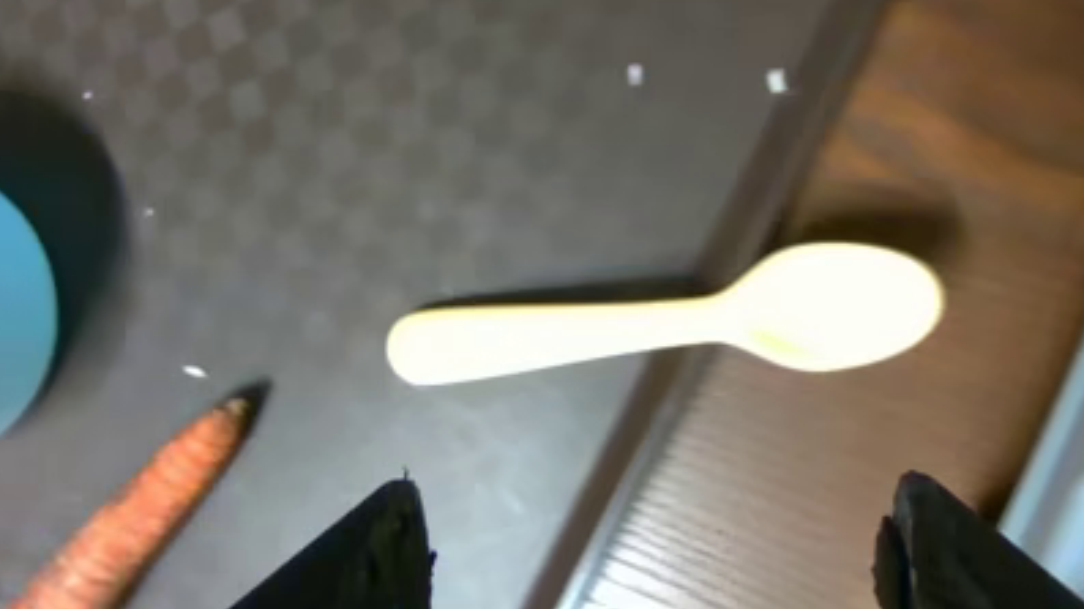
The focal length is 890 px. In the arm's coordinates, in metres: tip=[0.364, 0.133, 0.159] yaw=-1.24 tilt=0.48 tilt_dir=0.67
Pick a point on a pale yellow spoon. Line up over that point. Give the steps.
Pale yellow spoon: pixel (828, 309)
Where the gripper would land: (739, 357)
Error right in the picture ≈ 0.025 m
Error up in the picture ≈ 0.015 m
Picture right, in the arm's axes = (cos(yaw), sin(yaw)) = (cos(-1.24), sin(-1.24)) = (0.325, -0.946)
Picture up, in the arm's axes = (-sin(yaw), cos(yaw)) = (0.946, 0.325)
Move = error right * picture right + error up * picture up = 0.025 * (0.325, -0.946) + 0.015 * (0.946, 0.325) = (0.022, -0.019) m
Target = tip + move = (0.364, 0.133) + (0.022, -0.019) = (0.386, 0.114) m
Distance to move = sqrt(0.022^2 + (-0.019)^2) = 0.029 m
Lined up already (within 0.02 m)? 0.029 >= 0.02, so no
